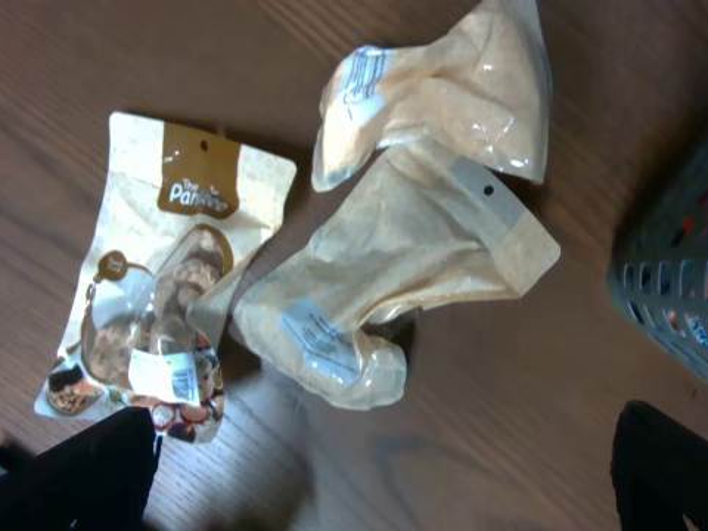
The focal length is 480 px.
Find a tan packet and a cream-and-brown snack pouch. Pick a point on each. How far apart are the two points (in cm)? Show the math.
Tan packet: at (432, 241), depth: about 33.6 cm
Cream-and-brown snack pouch: at (196, 189), depth: about 36.2 cm
Gap in the image plane: about 17.9 cm
Depth gap = 36.2 - 33.6 = 2.6 cm
Total distance = sqrt(gap in the image plane^2 + depth gap^2) = sqrt(17.9^2 + 2.6^2) = 18.1 cm
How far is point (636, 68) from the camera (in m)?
0.381
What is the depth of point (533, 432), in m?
0.380
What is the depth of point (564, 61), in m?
0.379
